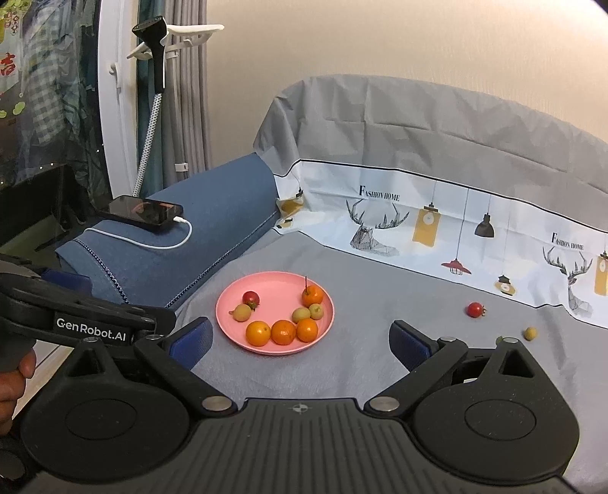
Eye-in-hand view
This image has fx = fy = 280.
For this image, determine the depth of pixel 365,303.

around 20.9 in

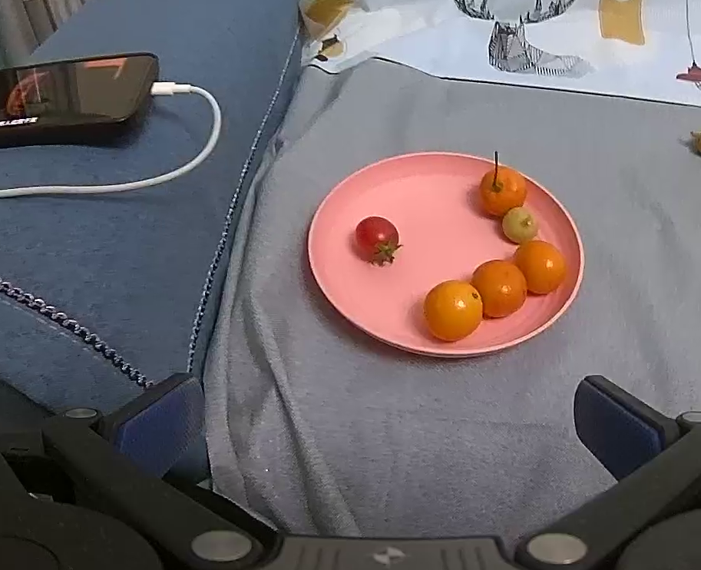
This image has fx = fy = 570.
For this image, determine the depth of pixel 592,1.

around 24.7 in

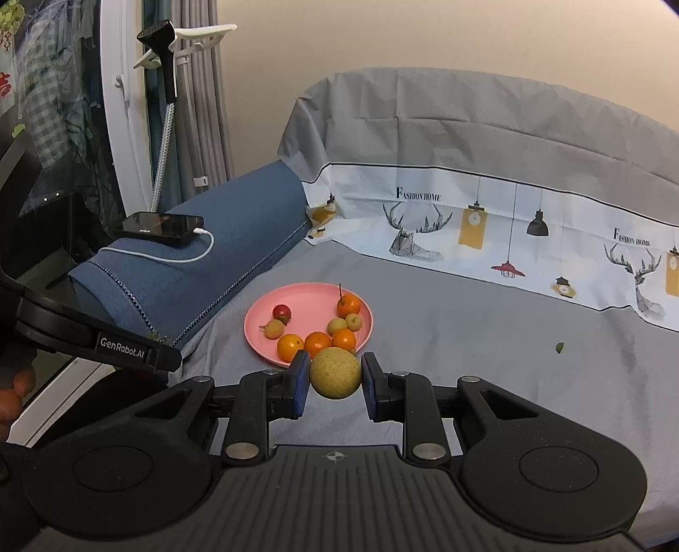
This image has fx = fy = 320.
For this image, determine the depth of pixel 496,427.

around 2.4 in

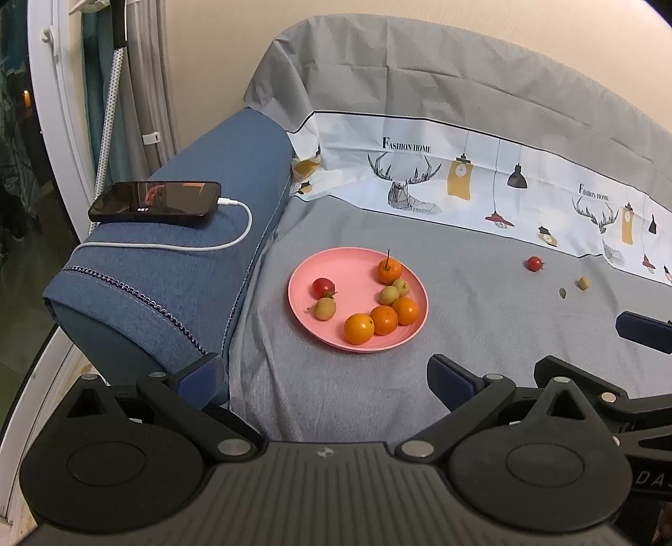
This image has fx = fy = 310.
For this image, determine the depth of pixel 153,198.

around 12.5 in

